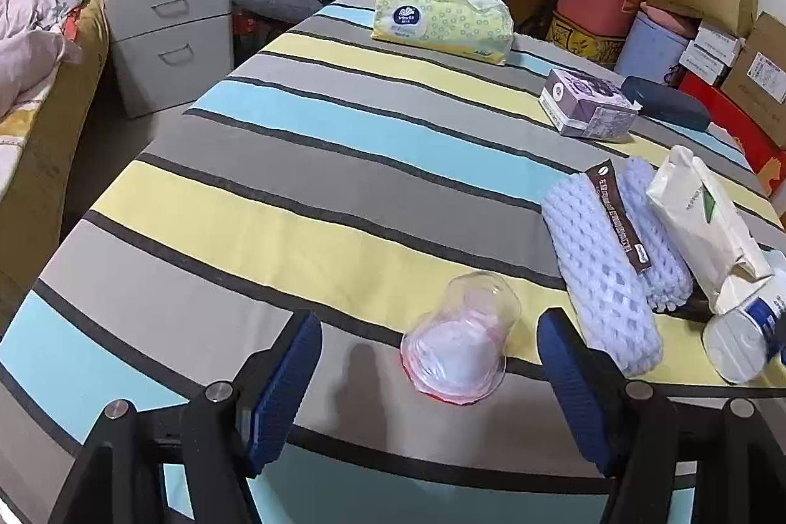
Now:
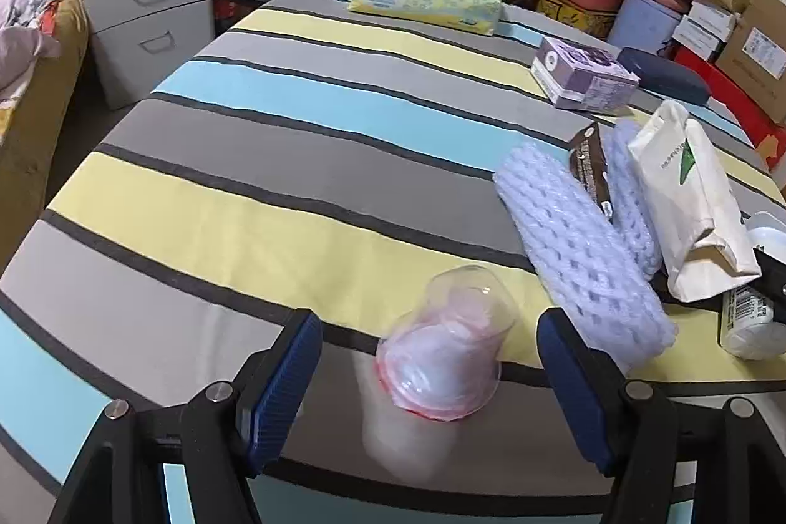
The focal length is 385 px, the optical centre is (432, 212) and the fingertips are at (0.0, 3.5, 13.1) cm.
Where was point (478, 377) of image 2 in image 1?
[487, 367]
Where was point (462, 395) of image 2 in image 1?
[473, 383]
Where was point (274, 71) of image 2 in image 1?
[305, 95]
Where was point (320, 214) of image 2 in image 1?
[351, 226]
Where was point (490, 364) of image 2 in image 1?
[497, 357]
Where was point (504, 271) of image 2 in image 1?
[512, 280]
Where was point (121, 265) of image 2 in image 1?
[168, 264]
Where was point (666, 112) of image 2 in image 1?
[677, 158]
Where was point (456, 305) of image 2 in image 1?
[470, 304]
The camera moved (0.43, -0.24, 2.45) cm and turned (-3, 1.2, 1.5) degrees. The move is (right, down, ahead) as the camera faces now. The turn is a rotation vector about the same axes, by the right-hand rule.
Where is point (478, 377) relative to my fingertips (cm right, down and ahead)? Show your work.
In image 1: (487, 367)
Lens distortion: small
With the camera's turn undone = (487, 367) rotated by (3, -1.2, -1.5) degrees = (482, 342)
Parallax in y = 342 - 377 = -35 px
Pixels from centre = 342 - 212 = 130 px
Depth = (focal length · move down - pixels from centre · move ahead) / parallax = (385 · (-0.24) - 130 · 2.45) / (-35) = (-92.4 - 318.5) / (-35) = -410.9 / (-35) = 11.7 cm
Right of the camera ≈ 1.5 cm
Down from the camera ≈ 5.4 cm
From the fingertips = (right, down, depth) - fingertips = (1.5, 5.4, 11.7) - (0.0, 3.5, 13.1) = (1.5, 1.9, -1.4) cm
Between the fingers? maybe
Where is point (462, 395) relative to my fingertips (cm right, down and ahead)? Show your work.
In image 1: (473, 383)
Lens distortion: large, but it mostly cancels out here
With the camera's turn undone = (473, 383) rotated by (3, -1.2, -1.5) degrees = (468, 358)
Parallax in y = 358 - 395 = -37 px
Pixels from centre = 358 - 212 = 146 px
Depth = (focal length · move down - pixels from centre · move ahead) / parallax = (385 · (-0.24) - 146 · 2.45) / (-37) = (-92.4 - 357.7) / (-37) = -450.1 / (-37) = 12.2 cm
Right of the camera ≈ 1.0 cm
Down from the camera ≈ 6.3 cm
From the fingertips = (right, down, depth) - fingertips = (1.0, 6.3, 12.2) - (0.0, 3.5, 13.1) = (1.0, 2.8, -0.9) cm
Between the fingers? no
